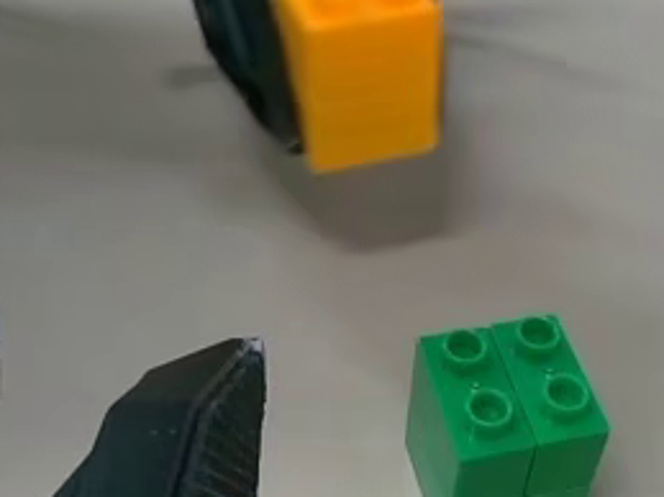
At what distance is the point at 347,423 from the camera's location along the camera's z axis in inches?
9.00

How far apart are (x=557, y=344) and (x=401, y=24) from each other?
74 millimetres

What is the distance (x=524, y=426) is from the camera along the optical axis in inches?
7.36

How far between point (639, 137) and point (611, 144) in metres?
0.01

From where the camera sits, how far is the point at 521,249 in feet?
0.87

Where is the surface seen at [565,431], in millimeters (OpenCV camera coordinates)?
(43, 34, 186)

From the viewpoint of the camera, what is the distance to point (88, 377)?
9.44 inches

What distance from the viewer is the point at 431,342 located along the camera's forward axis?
200mm

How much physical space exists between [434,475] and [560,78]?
0.540 feet

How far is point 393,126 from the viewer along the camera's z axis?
230 mm

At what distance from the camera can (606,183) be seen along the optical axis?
28.5 cm

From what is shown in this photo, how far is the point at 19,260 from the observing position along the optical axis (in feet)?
0.88

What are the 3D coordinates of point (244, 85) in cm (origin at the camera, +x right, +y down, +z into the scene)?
(-2.0, -3.8, 24.0)

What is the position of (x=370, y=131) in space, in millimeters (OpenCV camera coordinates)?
(9, -26, 230)

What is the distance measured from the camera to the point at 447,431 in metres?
0.19
